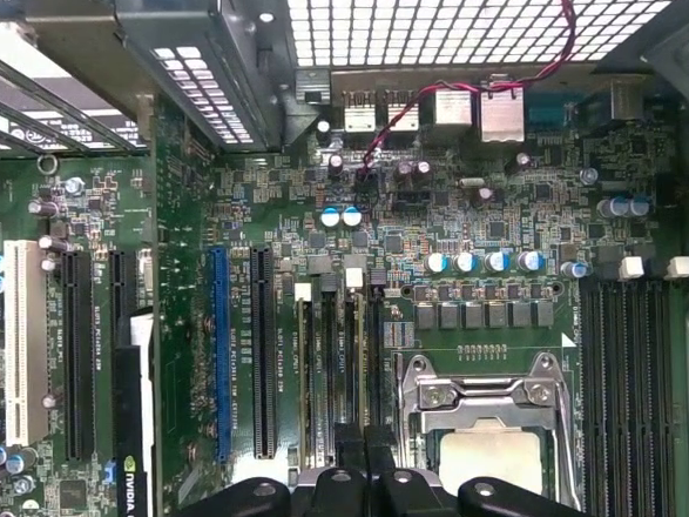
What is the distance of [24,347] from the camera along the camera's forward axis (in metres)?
0.19

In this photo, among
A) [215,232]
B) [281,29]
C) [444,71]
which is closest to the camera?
[281,29]

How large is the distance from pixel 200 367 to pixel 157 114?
0.09 metres

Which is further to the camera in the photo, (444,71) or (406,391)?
(406,391)

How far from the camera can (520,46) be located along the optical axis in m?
0.16

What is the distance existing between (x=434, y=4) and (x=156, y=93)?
0.09 metres

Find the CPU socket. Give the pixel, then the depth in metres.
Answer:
(488, 430), 0.198 metres

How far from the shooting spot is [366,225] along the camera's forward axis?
20.7 centimetres

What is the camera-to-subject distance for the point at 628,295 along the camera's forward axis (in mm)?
205

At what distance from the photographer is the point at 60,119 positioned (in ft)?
0.53

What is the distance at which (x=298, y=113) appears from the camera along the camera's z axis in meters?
0.20

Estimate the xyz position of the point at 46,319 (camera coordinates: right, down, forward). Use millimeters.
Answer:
(-131, 27, 199)

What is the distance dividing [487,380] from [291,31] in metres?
0.16

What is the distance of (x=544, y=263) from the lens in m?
0.21

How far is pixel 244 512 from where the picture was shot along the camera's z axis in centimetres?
9.3

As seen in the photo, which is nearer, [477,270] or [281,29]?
[281,29]

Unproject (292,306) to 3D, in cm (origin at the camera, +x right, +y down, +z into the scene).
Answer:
(-2.3, 2.1, 20.4)

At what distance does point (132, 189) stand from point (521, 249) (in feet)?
0.58
